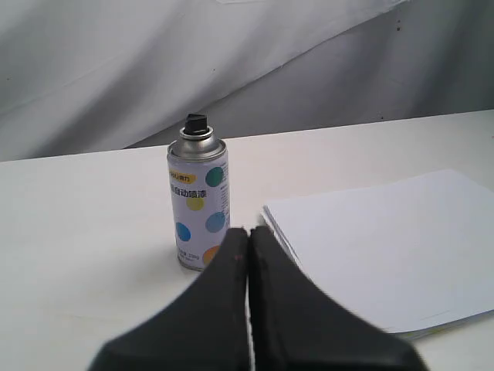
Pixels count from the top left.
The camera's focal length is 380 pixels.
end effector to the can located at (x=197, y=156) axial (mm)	227
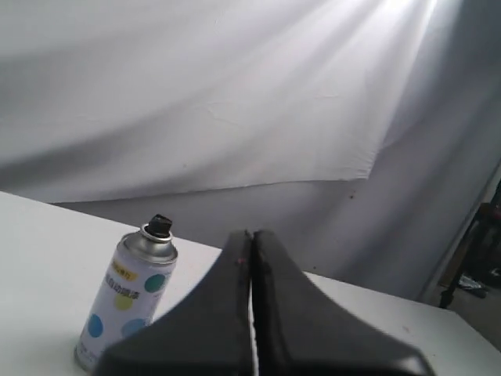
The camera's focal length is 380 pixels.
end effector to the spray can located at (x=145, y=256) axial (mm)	202
